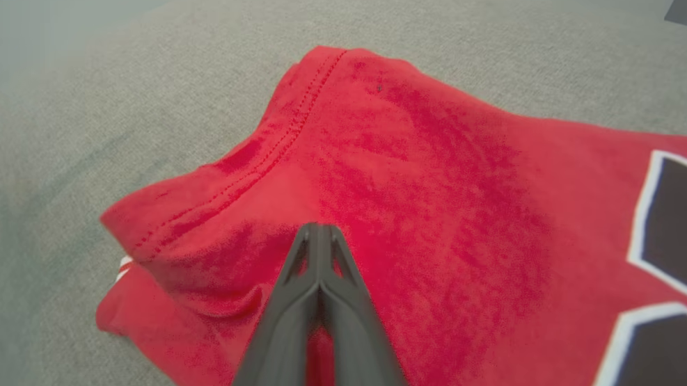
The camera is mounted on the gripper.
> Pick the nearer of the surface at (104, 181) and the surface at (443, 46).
the surface at (104, 181)
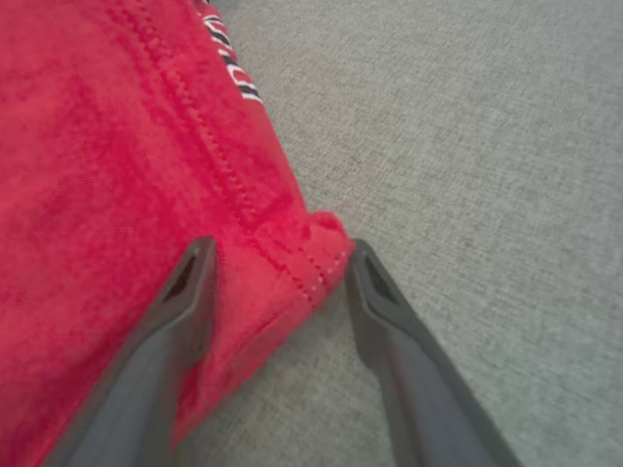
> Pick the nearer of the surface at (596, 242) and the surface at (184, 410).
the surface at (184, 410)
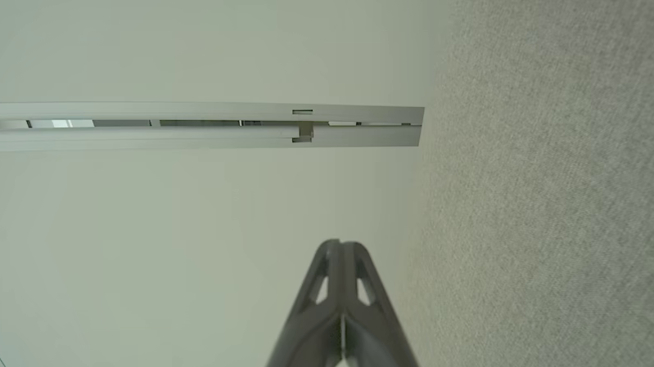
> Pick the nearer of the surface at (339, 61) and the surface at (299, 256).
the surface at (339, 61)
